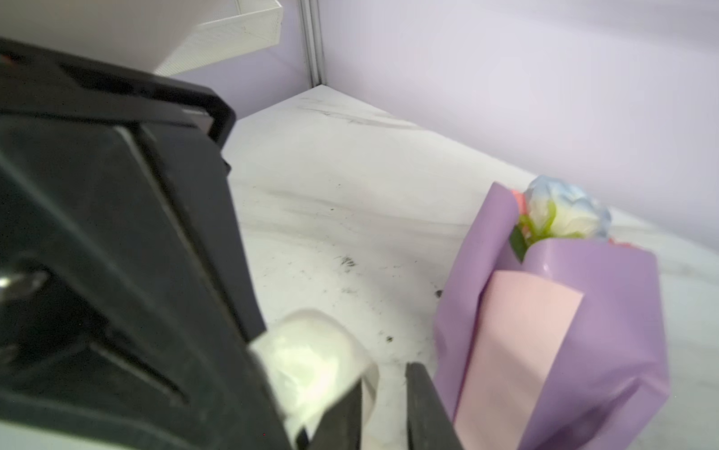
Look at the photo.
How much more distant from the viewpoint is the surface at <517, 165> than the surface at <232, 247>? (in centimeters)
41.2
What's the range from the camera to the surface at <523, 447>? (in centimeters)
18.0
I need to know which is nearer the camera, the surface at <192, 223> or the surface at <586, 46>.
surface at <192, 223>
What's farther from the viewpoint: the surface at <685, 69> or the surface at <97, 428>?
surface at <685, 69>
Can you estimate how far the surface at <685, 69> is from the surface at <586, 46>? (in centimeters)
10.2
For the log: distance between the surface at <232, 247> and the surface at <517, 165>? (in centimeters)
51.7
If I drew a straight line from the surface at <192, 223> to the surface at <97, 428>, how long would it be? (in centimeters)
4.6
